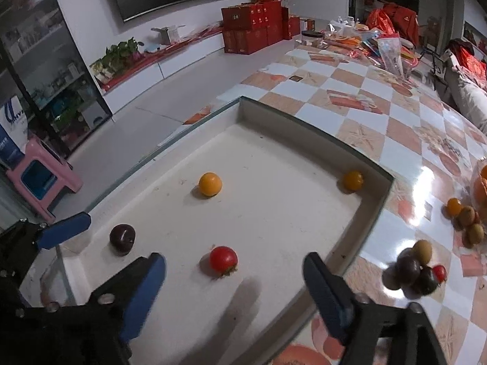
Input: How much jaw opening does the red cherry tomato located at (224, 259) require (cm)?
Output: 2 centimetres
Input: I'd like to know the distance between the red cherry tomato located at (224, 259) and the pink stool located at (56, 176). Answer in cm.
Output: 134 centimetres
